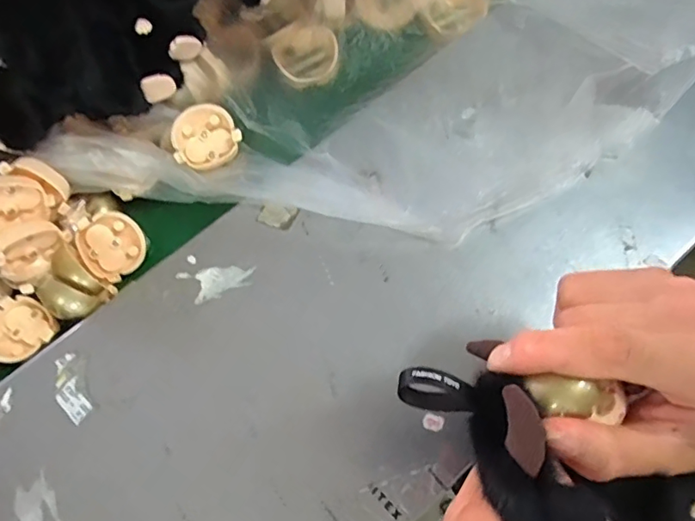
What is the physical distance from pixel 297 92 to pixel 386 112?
0.087 metres

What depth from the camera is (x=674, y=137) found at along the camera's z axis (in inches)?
15.25

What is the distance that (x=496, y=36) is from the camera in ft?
1.417

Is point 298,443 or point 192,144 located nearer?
point 298,443

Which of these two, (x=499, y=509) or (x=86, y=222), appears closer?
(x=499, y=509)

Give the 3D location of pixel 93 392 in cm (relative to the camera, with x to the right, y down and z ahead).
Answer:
(-16.8, 8.7, 34.8)

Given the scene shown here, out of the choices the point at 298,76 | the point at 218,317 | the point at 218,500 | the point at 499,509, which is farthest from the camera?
the point at 298,76

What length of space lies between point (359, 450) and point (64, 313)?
225 mm

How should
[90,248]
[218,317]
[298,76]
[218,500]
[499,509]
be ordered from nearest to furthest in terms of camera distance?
1. [499,509]
2. [218,500]
3. [218,317]
4. [90,248]
5. [298,76]

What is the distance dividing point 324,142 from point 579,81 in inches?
7.93

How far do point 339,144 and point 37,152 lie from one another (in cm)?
22.0

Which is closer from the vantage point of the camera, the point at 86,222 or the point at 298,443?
the point at 298,443

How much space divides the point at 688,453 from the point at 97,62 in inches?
15.93

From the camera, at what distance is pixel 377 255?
370mm

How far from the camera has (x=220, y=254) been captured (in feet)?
1.239

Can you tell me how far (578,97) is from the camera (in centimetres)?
40.4

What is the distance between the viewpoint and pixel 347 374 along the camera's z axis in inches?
13.41

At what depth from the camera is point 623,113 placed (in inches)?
15.71

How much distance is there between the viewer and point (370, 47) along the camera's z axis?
45.2 cm

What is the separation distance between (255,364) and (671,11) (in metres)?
0.337

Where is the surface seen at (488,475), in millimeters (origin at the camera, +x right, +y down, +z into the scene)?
(54, 83, 201)

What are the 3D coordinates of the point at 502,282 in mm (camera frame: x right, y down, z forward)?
(106, 15, 360)

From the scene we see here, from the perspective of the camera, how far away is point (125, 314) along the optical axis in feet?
1.202
